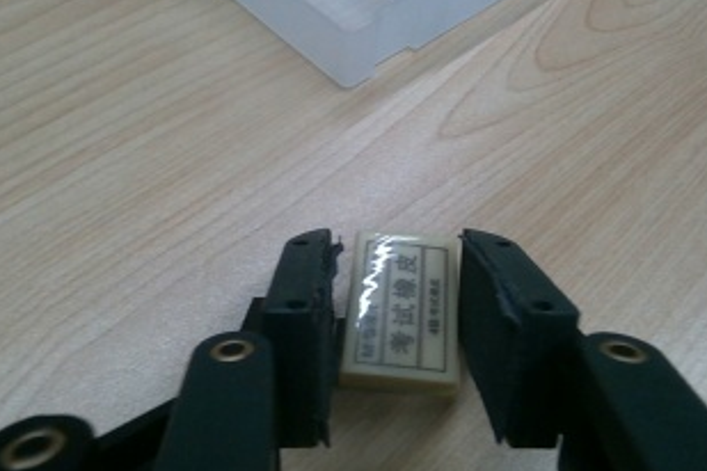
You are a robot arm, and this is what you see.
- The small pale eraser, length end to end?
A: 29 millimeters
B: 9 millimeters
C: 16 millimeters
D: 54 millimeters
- A
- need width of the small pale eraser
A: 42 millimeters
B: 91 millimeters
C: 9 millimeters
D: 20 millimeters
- D
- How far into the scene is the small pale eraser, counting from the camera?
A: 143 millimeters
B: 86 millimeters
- B
